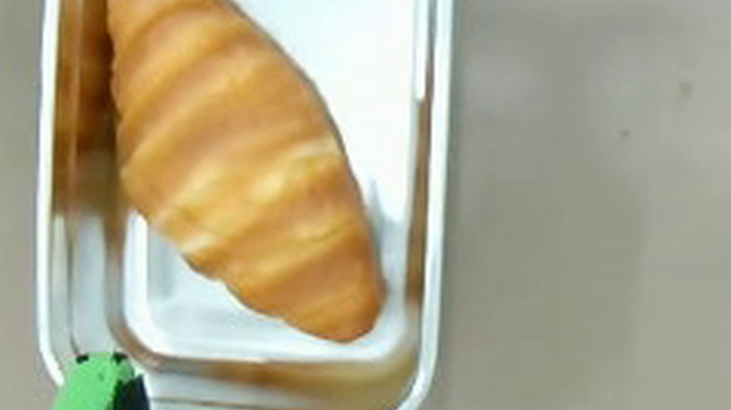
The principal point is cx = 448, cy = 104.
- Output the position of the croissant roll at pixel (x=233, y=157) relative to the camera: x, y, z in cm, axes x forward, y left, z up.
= [34.7, 6.8, -1.6]
